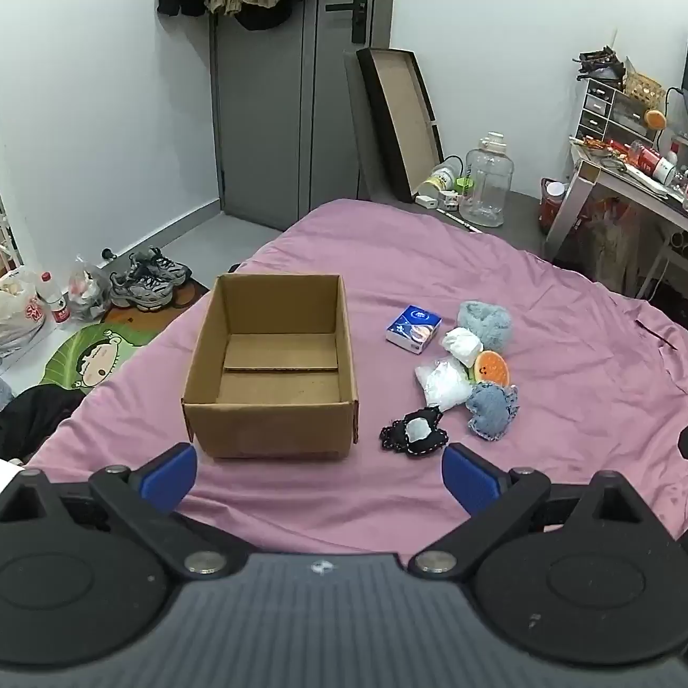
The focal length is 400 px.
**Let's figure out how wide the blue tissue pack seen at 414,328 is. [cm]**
roughly 5.5cm

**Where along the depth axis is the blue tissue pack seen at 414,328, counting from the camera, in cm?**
roughly 51.0cm

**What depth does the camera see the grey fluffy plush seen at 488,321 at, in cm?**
roughly 46.5cm

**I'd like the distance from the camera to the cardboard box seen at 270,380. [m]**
roughly 0.464m

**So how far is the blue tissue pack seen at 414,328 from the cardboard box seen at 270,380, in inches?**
roughly 7.8in

